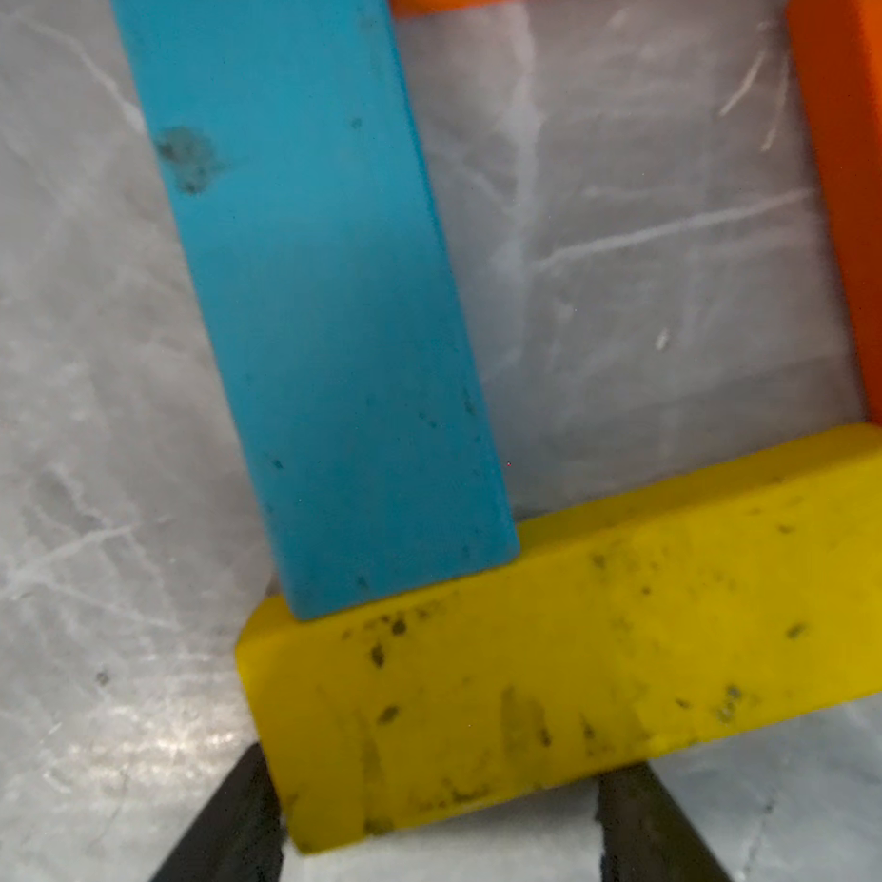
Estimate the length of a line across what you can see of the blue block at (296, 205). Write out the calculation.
Actual size: about 2.9 cm
Opposite edges: (181, 238), (425, 170)
Size in pixels = sqrt((425 - 181)^2 + (238 - 170)^2) = 253 px
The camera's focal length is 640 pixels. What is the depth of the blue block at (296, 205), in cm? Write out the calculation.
Distance from the camera = focal length * actual size / size in pixels = 640 * 2.9 / 253 = 7.3 cm
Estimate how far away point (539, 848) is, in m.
0.102
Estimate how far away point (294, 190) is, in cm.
7.3
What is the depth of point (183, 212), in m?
0.073
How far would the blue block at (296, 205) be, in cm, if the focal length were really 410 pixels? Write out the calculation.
Distance from the camera = focal length * actual size / size in pixels = 410 * 2.9 / 253 = 4.7 cm
